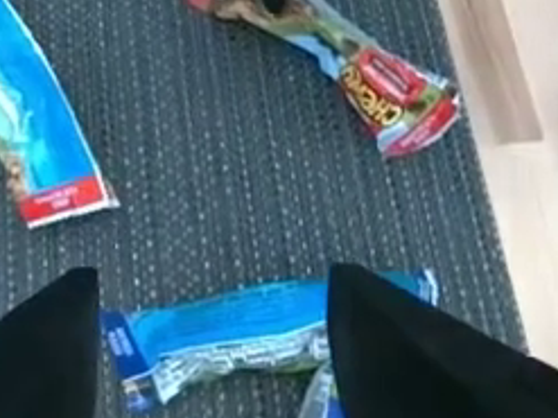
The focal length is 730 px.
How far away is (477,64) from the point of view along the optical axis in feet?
1.226

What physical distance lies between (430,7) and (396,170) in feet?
0.303

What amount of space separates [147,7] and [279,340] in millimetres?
166

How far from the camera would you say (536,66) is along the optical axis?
0.382 m

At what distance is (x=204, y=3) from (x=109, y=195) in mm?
107

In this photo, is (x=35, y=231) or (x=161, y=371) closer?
(x=161, y=371)

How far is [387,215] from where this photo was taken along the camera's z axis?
0.335m

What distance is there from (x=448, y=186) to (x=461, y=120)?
35mm

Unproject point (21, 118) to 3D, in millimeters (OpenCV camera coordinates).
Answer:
(-105, -37, 285)

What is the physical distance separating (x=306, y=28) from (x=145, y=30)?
0.242 feet

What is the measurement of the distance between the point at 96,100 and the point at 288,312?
0.411 ft

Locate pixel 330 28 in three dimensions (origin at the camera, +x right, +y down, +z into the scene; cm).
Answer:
(2.2, -8.1, 33.3)

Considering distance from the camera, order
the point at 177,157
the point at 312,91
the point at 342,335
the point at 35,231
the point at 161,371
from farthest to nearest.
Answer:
the point at 312,91, the point at 177,157, the point at 35,231, the point at 161,371, the point at 342,335

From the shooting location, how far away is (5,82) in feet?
0.945

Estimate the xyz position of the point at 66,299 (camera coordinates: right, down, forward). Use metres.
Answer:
(-0.026, 0.011, 0.089)

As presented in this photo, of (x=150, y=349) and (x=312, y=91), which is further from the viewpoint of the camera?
(x=312, y=91)

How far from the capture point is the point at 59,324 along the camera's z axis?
81 millimetres

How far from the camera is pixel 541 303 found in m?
0.340

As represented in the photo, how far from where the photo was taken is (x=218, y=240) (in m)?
0.311

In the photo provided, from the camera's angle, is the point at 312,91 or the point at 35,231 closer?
the point at 35,231

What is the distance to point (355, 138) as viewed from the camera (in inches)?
13.51

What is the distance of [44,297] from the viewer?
0.090 metres

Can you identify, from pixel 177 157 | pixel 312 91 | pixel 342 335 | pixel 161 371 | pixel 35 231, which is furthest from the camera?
pixel 312 91
